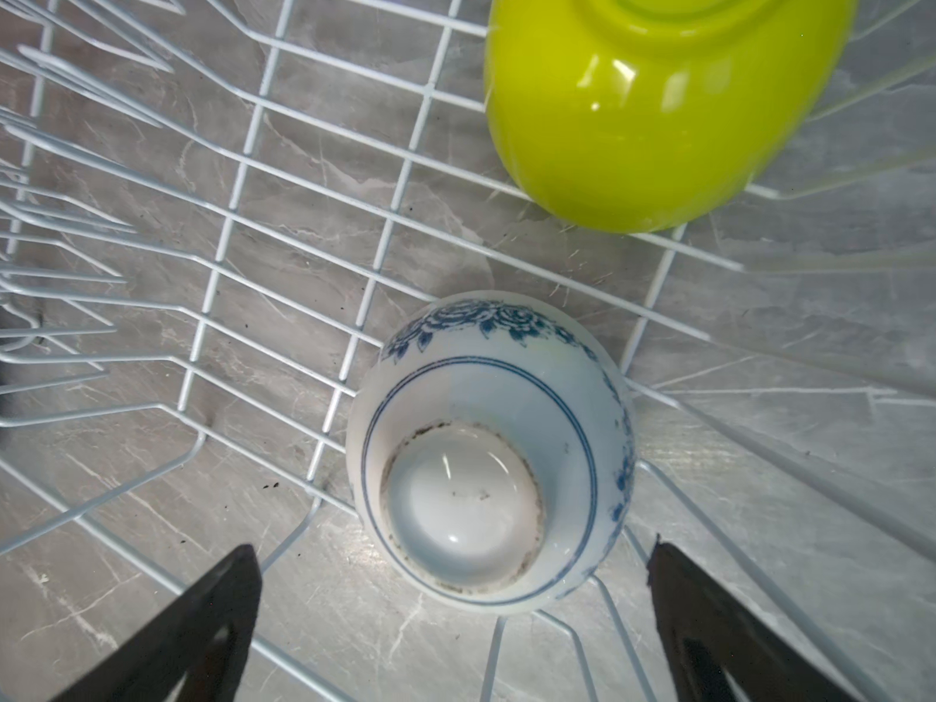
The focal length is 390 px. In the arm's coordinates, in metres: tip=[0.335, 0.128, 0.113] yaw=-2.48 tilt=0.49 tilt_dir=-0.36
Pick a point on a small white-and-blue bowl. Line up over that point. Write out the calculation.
Small white-and-blue bowl: at (489, 449)
Where the gripper would land: (467, 524)
Offset right in the image ≈ 0.006 m
Offset up in the image ≈ 0.022 m
Image right, in the arm's axes = (cos(yaw), sin(yaw)) = (cos(-2.48), sin(-2.48)) = (-0.789, -0.614)
Image up, in the arm's axes = (-sin(yaw), cos(yaw)) = (0.614, -0.789)
Move = offset right × image right + offset up × image up = 0.006 × (-0.789, -0.614) + 0.022 × (0.614, -0.789) = (0.009, -0.021) m
New position = tip + move = (0.335, 0.128) + (0.009, -0.021) = (0.344, 0.107) m
Distance to move = √(0.009² + (-0.021)²) = 0.023 m
Lined up to begin with (within 0.02 m)? 0.023 ≥ 0.02, so no
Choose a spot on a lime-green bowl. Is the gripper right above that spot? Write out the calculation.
Lime-green bowl: at (653, 110)
Where the gripper would land: (467, 524)
Offset right in the image ≈ 0.047 m
Offset up in the image ≈ 0.106 m
Image right, in the arm's axes = (cos(yaw), sin(yaw)) = (cos(-2.48), sin(-2.48)) = (-0.789, -0.614)
Image up, in the arm's axes = (-sin(yaw), cos(yaw)) = (0.614, -0.789)
Move = offset right × image right + offset up × image up = 0.047 × (-0.789, -0.614) + 0.106 × (0.614, -0.789) = (0.028, -0.112) m
New position = tip + move = (0.335, 0.128) + (0.028, -0.112) = (0.363, 0.016) m
Distance to move = √(0.028² + (-0.112)²) = 0.115 m
Lined up (within 0.02 m)? 0.115 ≥ 0.02, so no
